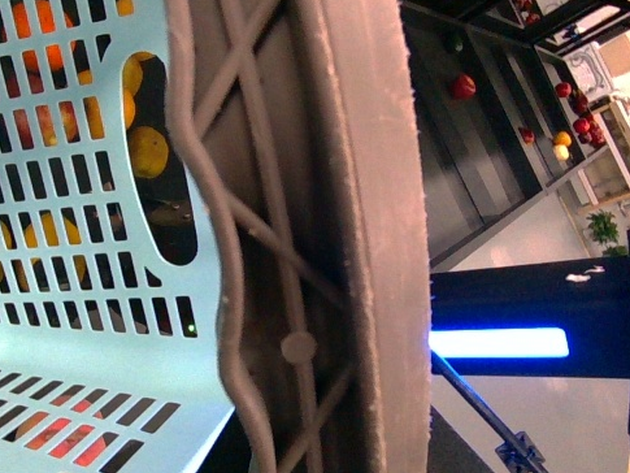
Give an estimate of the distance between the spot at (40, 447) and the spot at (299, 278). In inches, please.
9.0 inches
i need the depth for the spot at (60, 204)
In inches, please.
10.5 inches
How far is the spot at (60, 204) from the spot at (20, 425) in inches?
4.5 inches
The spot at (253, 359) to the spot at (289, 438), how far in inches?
0.5 inches
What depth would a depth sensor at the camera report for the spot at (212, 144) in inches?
2.7 inches
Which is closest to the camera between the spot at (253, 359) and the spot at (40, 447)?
The spot at (253, 359)
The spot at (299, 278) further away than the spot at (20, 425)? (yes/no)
No
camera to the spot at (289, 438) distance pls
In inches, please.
2.8 inches
